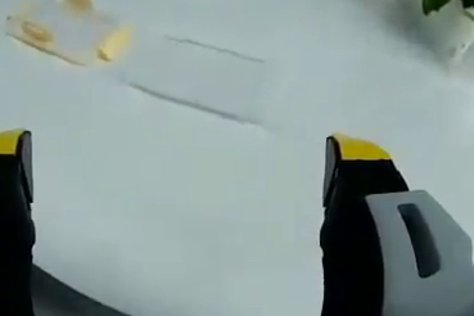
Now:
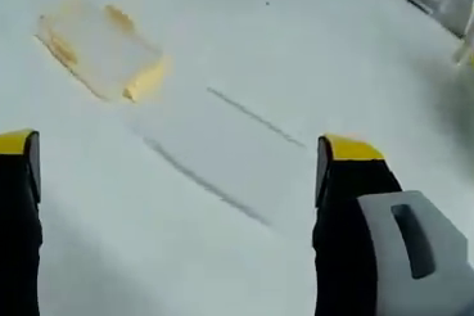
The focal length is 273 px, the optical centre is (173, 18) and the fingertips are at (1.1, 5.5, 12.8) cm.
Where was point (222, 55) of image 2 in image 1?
[175, 14]
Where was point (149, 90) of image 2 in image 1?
[120, 49]
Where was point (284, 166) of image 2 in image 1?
[253, 78]
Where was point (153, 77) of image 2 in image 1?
[119, 39]
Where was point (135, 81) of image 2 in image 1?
[105, 44]
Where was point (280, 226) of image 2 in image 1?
[266, 123]
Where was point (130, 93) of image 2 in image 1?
[104, 53]
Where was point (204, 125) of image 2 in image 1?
[174, 63]
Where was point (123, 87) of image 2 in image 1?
[97, 51]
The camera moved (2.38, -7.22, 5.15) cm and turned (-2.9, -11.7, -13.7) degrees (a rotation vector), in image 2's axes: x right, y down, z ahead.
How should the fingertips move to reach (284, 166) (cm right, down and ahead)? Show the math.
Match in image 1: (253, 78)
Lens distortion: too large to triangulate
Estimated depth ≈ 25.1 cm
Right of the camera ≈ 12.2 cm
Down from the camera ≈ 16.3 cm
From the fingertips = (right, down, depth) − fingertips = (12.2, 16.3, 25.1) − (1.1, 5.5, 12.8) = (11.1, 10.8, 12.3) cm
Would the fingertips close on that exact spot? no
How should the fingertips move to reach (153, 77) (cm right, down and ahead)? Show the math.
Match in image 1: (119, 39)
Lens distortion: small
Without the rotation = (119, 39) rotated by (2.9, 11.7, 13.7) degrees = (173, 18)
Disparity in y = 18 − 77 = -59 px
Pixels from centre = 18 − 18 = 0 px
Depth = (focal length × move down − pixels from centre × move ahead) ÷ disparity = (273 × (-7.22) − 0 × 5.15) ÷ (-59) = (-1971.06 − 0) ÷ (-59) = -1971.06 ÷ (-59) = 33.4 cm
Right of the camera ≈ -2.5 cm
Down from the camera ≈ 7.4 cm
From the fingertips = (right, down, depth) − fingertips = (-2.5, 7.4, 33.4) − (1.1, 5.5, 12.8) = (-3.6, 1.9, 20.6) cm
Would the fingertips close on that exact spot? no
